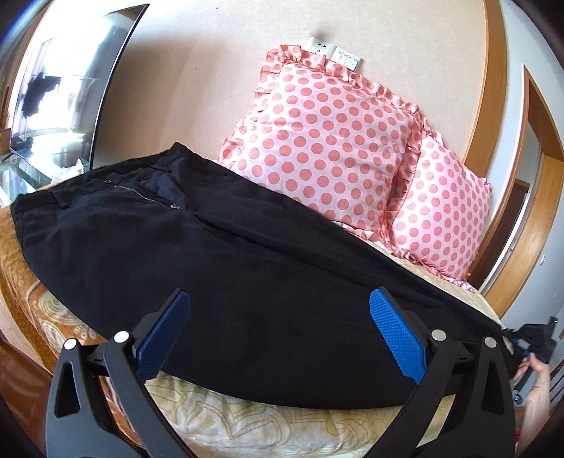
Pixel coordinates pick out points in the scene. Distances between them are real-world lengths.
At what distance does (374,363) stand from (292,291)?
0.114m

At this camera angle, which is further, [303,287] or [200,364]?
[303,287]

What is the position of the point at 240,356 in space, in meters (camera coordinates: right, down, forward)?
(-0.028, 0.085, 0.127)

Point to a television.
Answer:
[59, 84]

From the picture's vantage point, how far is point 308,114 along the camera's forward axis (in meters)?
0.475

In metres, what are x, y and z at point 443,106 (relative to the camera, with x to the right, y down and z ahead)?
(0.575, -0.438, 0.503)

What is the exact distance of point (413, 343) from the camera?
0.204ft

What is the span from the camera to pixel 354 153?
49.0 centimetres

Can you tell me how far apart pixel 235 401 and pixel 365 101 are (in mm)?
643

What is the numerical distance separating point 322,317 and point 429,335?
14.6 centimetres

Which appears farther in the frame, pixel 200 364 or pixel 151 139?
pixel 151 139

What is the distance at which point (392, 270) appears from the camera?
0.326m

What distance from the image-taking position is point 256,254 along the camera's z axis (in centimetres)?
25.2

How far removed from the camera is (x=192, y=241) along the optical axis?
220 mm

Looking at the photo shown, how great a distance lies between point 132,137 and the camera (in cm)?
60.2

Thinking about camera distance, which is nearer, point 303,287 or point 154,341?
point 154,341

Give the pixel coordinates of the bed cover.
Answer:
(246,423)

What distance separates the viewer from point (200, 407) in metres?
0.088

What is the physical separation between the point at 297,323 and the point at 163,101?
2.505 ft
